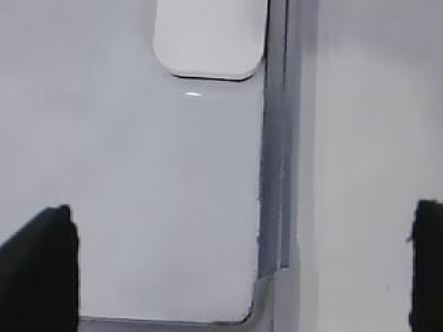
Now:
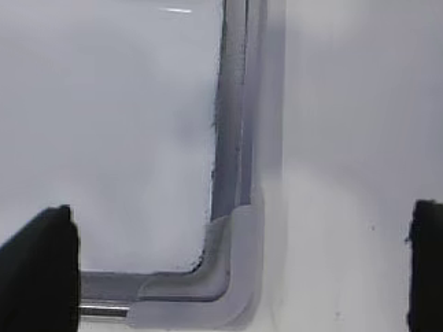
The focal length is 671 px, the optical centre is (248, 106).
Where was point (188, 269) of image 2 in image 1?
[240, 319]
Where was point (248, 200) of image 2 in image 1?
[287, 264]
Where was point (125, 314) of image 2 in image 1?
out of view
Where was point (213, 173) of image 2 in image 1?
[258, 239]
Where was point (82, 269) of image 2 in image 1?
[158, 318]
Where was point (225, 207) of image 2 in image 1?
[269, 268]
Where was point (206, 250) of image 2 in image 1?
[254, 303]
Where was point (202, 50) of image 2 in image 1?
[247, 133]
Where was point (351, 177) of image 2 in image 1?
[370, 240]
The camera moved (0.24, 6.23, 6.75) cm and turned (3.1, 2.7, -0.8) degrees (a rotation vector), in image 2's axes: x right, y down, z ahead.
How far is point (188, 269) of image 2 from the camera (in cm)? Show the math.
In image 1: (240, 319)
Lens distortion: small
Without the rotation = (240, 319) rotated by (-3.1, -2.7, 0.8) degrees = (205, 360)
Disparity in y = 360 − 269 = 91 px
Pixels from centre = 360 − 106 = 254 px
Depth = (focal length × move down − pixels from centre × move ahead) ÷ disparity = (671 × 6.23 − 254 × 6.75) ÷ 91 = (4180.33 − 1714.5) ÷ 91 = 2465.83 ÷ 91 = 27.1 cm
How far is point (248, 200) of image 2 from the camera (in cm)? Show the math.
In image 1: (287, 264)
Lens distortion: small
Without the rotation = (287, 264) rotated by (-3.1, -2.7, 0.8) degrees = (253, 303)
Disparity in y = 303 − 200 = 103 px
Pixels from centre = 303 − 106 = 197 px
Depth = (focal length × move down − pixels from centre × move ahead) ÷ disparity = (671 × 6.23 − 197 × 6.75) ÷ 103 = (4180.33 − 1329.75) ÷ 103 = 2850.58 ÷ 103 = 27.7 cm
